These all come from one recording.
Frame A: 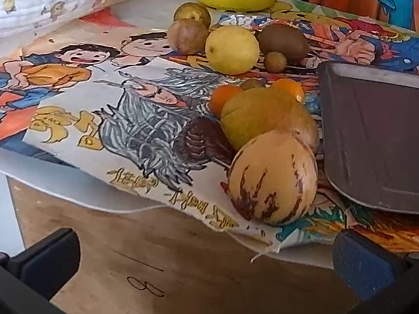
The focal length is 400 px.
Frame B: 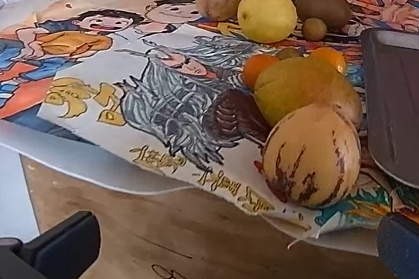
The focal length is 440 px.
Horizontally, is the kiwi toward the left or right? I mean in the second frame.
Right
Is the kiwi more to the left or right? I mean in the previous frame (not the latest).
Right
